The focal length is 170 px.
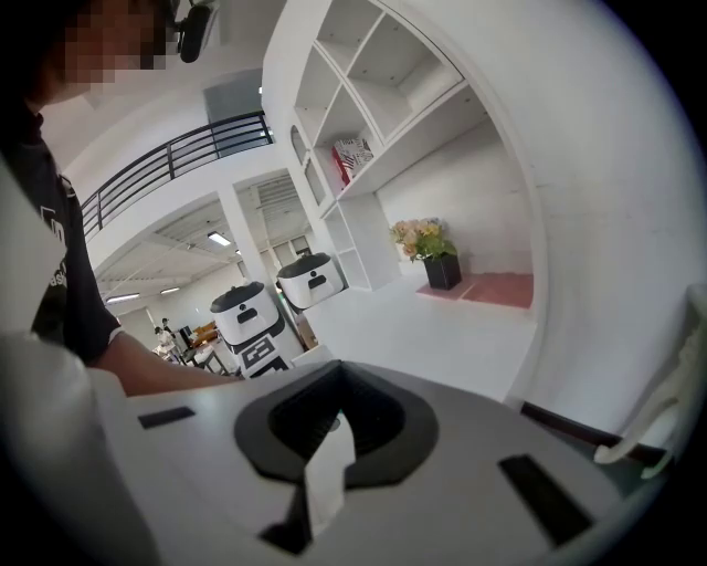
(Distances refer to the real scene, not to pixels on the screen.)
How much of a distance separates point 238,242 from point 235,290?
0.906 metres

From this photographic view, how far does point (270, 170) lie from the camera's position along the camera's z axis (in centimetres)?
188.5

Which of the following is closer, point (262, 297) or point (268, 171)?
point (262, 297)

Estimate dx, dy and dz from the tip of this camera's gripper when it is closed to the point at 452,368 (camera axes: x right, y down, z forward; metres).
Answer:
(0.216, 0.118, 0.169)

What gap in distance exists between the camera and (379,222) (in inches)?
34.80

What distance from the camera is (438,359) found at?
314 mm

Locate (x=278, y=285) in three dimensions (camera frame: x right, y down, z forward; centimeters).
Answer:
(-67.1, 4.1, 161.1)

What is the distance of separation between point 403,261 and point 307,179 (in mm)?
775

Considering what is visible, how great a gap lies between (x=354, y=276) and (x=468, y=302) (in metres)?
0.742

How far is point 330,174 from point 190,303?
6.473 meters

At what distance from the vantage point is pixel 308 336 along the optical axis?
1.168 m

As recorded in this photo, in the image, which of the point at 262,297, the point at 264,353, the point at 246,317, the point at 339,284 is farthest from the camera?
the point at 339,284

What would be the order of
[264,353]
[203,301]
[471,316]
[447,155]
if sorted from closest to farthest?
[264,353], [471,316], [447,155], [203,301]

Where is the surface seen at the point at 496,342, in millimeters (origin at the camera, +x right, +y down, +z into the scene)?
(315, 127, 269)

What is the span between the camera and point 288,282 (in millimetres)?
1413

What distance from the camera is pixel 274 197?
296.9 cm

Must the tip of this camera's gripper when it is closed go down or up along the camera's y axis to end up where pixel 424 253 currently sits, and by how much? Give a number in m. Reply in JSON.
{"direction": "up", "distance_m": 0.133}

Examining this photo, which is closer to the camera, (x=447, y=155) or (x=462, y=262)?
(x=447, y=155)

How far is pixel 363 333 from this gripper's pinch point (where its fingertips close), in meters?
0.461

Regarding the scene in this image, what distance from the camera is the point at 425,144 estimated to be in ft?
1.376

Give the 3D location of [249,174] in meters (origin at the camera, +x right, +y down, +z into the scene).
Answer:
(-1.260, -1.402, 1.781)

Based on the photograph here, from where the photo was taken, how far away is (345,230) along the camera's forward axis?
107.5 centimetres

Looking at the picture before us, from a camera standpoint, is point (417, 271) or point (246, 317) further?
point (246, 317)

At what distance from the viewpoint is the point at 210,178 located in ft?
5.207

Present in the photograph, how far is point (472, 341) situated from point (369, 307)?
0.447 m

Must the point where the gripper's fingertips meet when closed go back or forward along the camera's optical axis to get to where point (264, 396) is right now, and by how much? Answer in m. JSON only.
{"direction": "back", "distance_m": 0.039}

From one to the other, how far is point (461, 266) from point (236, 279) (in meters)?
6.085
